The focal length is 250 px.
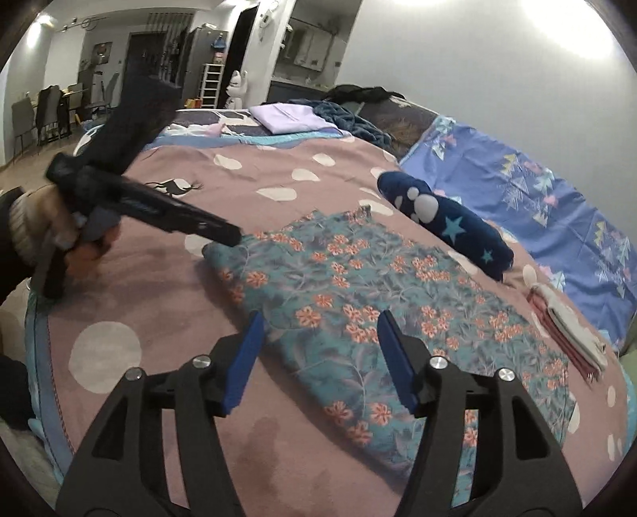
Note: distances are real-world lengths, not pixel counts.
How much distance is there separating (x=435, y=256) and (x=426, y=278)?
66 mm

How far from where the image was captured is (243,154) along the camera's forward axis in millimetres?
555

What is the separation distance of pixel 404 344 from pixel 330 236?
0.736 feet

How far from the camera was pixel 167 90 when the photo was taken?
0.122 metres

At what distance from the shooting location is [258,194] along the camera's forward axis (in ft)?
1.252

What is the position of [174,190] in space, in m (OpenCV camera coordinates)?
(-0.239, -0.102, 0.347)

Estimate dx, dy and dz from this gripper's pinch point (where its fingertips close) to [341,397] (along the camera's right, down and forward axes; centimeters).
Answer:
(1.4, 5.7, 0.7)

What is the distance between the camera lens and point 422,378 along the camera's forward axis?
6.7 cm

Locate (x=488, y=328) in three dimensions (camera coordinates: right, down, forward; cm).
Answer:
(21.3, 9.6, 24.1)

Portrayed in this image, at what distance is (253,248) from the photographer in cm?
22.6

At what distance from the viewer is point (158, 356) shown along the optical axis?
0.134 meters

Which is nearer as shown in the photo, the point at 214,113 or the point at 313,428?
the point at 313,428

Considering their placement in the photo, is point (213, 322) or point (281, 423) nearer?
point (281, 423)

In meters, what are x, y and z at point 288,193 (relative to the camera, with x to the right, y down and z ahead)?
(-0.053, -0.102, 0.416)

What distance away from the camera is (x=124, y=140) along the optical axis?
11.7 centimetres

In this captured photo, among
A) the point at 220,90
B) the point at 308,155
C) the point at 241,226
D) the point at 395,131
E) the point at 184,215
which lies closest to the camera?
the point at 184,215

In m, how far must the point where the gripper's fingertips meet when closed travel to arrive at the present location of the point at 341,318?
0.065

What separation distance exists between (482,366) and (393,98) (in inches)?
56.45

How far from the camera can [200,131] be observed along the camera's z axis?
0.524m

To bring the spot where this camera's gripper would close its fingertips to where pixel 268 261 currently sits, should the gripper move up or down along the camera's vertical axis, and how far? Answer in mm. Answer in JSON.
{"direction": "up", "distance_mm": 28}

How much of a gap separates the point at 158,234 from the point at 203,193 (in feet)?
0.448

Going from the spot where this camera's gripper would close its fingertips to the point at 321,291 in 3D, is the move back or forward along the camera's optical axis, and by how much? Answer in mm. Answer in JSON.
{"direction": "forward", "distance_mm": 83}

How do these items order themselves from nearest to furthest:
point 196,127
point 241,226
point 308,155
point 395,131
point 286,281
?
1. point 286,281
2. point 241,226
3. point 196,127
4. point 308,155
5. point 395,131

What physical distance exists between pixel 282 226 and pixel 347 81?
180.3 centimetres

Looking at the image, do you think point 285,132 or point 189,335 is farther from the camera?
point 285,132

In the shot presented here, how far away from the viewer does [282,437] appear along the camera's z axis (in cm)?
11.7

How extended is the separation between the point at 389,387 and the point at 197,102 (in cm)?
434.8
